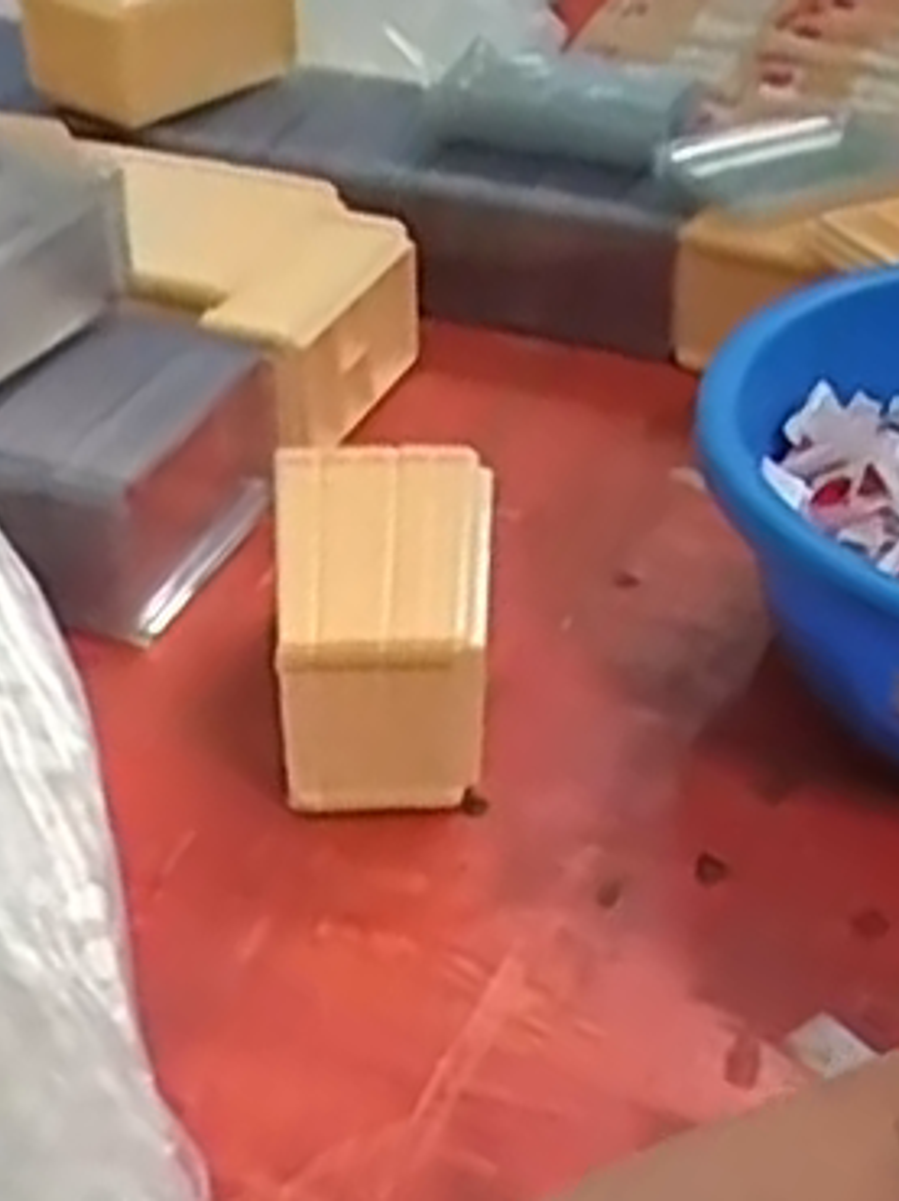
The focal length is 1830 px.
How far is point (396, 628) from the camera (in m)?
0.693
